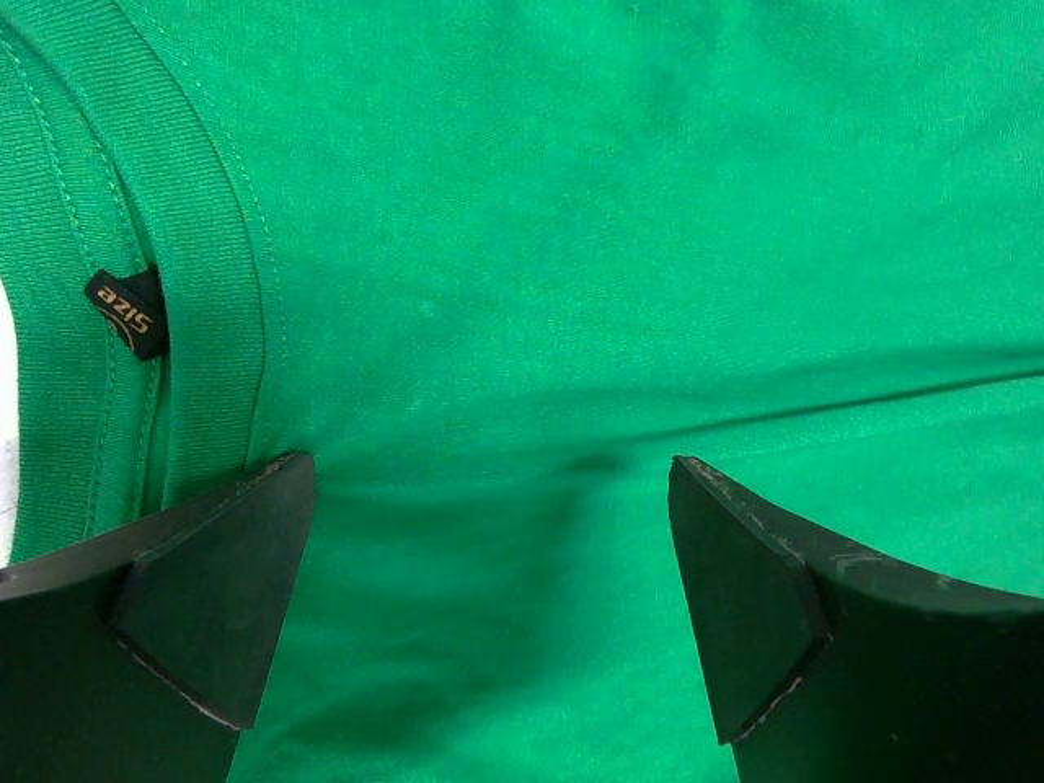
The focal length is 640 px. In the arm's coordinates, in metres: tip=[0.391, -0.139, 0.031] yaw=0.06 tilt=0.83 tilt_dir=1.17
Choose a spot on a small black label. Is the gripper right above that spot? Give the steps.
Small black label: pixel (129, 312)
Where the gripper would land: (463, 455)
Error right in the image ≈ -0.071 m
Error up in the image ≈ 0.037 m
Image right, in the arm's axes = (cos(yaw), sin(yaw)) = (cos(0.06), sin(0.06)) = (0.998, 0.060)
Image up, in the arm's axes = (-sin(yaw), cos(yaw)) = (-0.060, 0.998)
Move = error right × image right + error up × image up = -0.071 × (0.998, 0.060) + 0.037 × (-0.060, 0.998) = (-0.073, 0.033) m
Target = tip + move = (0.391, -0.139) + (-0.073, 0.033) = (0.318, -0.106) m
Length of the move = √((-0.073)² + 0.033²) = 0.080 m
Lined up (within 0.02 m)? 0.080 ≥ 0.02, so no
